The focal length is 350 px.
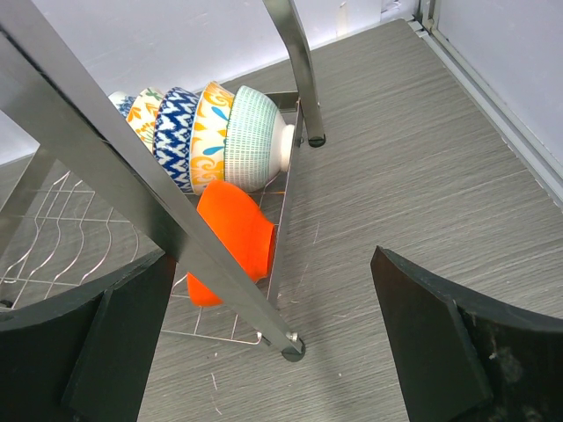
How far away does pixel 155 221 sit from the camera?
0.115 metres

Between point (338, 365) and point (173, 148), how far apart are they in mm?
256

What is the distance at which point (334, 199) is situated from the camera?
0.402 m

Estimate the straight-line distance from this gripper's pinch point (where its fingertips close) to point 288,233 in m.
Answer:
0.245

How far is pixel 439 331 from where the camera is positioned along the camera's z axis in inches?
3.49

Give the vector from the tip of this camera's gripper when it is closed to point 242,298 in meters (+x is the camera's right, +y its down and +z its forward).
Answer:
(-0.017, 0.027, 0.038)

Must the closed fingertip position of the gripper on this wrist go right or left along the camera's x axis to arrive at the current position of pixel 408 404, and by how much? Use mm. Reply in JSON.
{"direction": "right", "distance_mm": 45}

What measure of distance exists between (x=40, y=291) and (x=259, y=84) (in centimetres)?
42.1

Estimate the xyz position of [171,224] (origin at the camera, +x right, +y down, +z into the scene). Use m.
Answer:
(-0.035, 0.003, 0.116)

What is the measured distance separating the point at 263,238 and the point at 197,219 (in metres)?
0.157

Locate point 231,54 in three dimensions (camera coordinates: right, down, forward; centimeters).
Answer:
(-7.3, -25.9, 55.3)

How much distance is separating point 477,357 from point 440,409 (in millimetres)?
27

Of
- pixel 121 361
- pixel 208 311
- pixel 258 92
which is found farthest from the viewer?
pixel 208 311

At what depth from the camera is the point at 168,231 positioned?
12.1 centimetres

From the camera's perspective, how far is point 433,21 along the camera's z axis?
551 mm

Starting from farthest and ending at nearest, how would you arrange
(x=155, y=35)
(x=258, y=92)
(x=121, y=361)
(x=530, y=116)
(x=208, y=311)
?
(x=155, y=35) → (x=530, y=116) → (x=208, y=311) → (x=258, y=92) → (x=121, y=361)

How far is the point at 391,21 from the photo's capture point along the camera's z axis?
535 mm

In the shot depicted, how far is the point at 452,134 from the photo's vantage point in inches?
15.99

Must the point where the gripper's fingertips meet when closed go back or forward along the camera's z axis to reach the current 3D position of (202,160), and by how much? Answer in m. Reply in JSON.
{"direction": "forward", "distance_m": 0.177}

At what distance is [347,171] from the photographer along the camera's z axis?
0.416m

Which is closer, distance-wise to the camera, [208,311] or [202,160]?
[202,160]

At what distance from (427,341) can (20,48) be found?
11.6 cm

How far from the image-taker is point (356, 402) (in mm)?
296

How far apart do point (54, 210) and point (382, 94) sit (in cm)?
49.9

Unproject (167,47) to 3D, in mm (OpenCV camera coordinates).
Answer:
(-167, -255, 523)

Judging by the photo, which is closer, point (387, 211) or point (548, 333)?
point (548, 333)

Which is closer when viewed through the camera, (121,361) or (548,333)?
(548,333)
